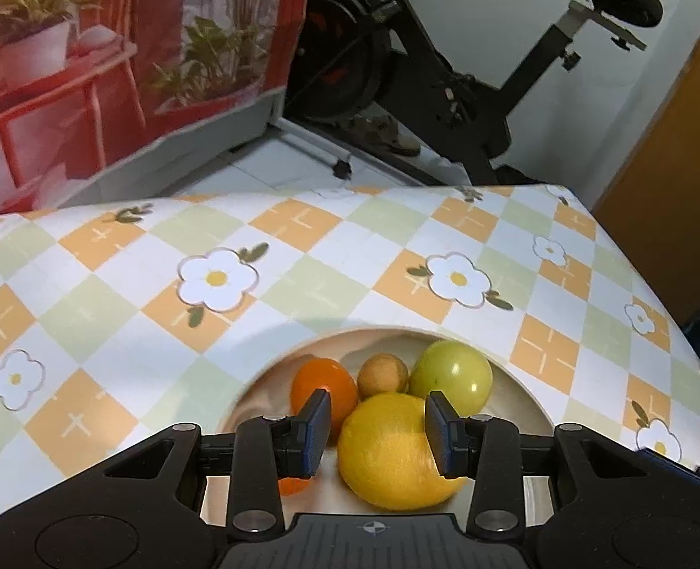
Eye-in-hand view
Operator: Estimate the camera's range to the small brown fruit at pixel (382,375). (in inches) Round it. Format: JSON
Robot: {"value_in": 8}
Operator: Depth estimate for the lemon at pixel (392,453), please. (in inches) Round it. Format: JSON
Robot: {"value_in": 6}
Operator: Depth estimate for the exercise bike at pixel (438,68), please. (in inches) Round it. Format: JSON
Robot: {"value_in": 33}
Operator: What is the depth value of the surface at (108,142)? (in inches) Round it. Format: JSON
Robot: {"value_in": 28}
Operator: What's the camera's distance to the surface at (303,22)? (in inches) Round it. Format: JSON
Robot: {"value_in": 38}
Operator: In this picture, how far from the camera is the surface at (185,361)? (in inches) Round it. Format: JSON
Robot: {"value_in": 9}
